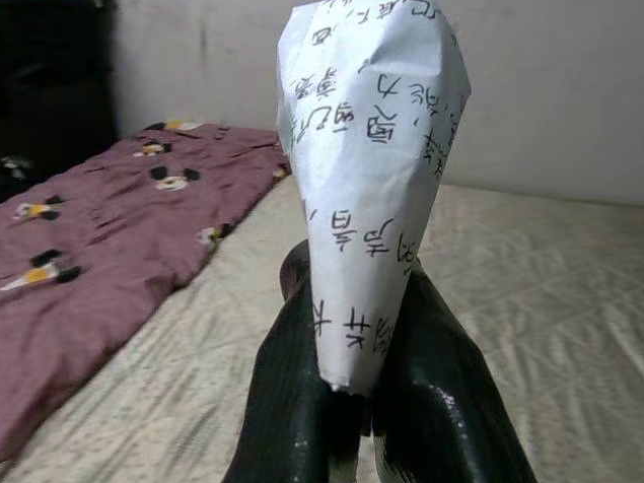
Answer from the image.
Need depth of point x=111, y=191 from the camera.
102.6cm.
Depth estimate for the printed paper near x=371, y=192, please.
5.8cm.
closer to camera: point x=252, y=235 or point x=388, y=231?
Point x=388, y=231.
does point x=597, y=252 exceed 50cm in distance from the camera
Yep.
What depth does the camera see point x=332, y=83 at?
6.4cm.
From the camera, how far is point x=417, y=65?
6.2cm.
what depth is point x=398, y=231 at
5.9cm.
